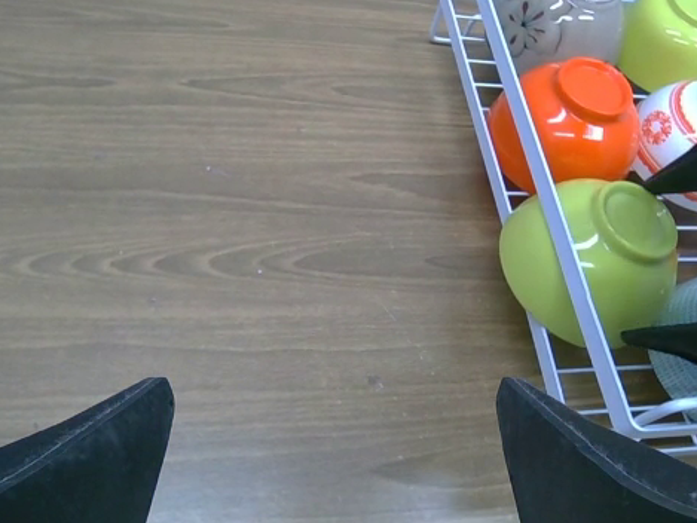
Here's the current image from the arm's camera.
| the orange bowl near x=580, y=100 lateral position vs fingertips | Right: 15.1 centimeters. |
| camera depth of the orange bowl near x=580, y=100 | 37.5 centimeters. |
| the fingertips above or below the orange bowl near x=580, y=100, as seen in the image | Below. |
